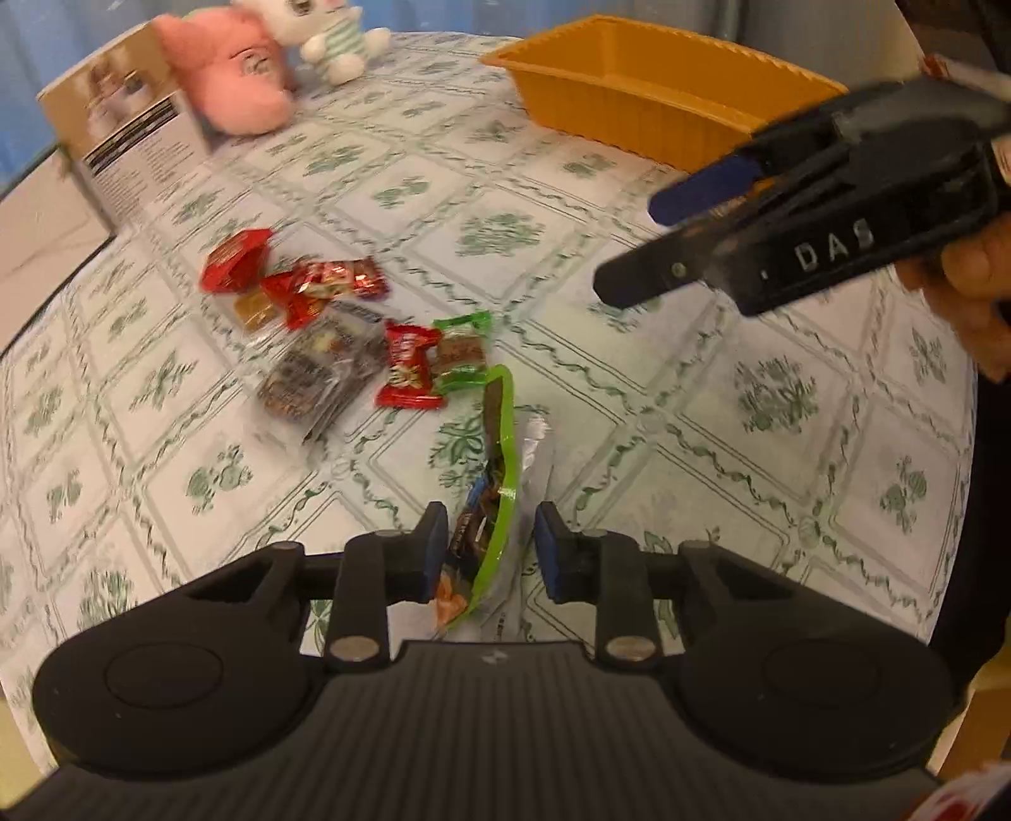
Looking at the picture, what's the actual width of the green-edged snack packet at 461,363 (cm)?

about 2.2 centimeters

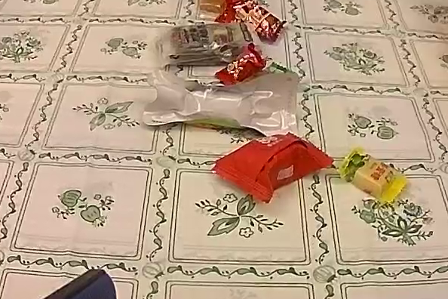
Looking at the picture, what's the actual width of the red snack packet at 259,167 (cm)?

about 3.4 centimeters

